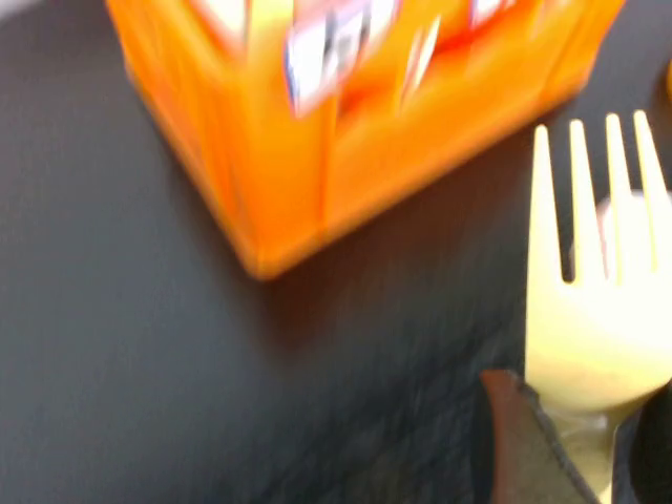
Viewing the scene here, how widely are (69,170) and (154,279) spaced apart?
0.08 meters

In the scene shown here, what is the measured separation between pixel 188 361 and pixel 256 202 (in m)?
0.09

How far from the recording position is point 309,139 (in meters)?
0.24

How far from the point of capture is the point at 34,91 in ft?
1.15

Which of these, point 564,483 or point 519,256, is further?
point 519,256

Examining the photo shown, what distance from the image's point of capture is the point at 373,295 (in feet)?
1.01

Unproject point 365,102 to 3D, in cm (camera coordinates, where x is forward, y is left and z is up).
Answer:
(24.2, -1.3, 6.0)

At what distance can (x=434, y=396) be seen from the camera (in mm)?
289

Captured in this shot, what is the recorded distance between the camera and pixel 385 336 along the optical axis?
0.30 m

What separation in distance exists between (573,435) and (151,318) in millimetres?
229

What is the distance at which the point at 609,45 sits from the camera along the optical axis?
37.9cm

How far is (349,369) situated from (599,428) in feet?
0.62

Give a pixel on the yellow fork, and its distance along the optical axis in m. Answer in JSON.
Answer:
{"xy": [599, 315], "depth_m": 0.102}

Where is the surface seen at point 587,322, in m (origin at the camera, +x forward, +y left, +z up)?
(0.102, -0.041, -0.010)

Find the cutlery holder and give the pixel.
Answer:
[347, 156]

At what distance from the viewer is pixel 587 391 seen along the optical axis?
103 millimetres

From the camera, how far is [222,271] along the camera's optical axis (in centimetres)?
31.2

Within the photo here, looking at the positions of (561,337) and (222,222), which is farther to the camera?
(222,222)

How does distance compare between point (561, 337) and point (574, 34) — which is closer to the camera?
point (561, 337)
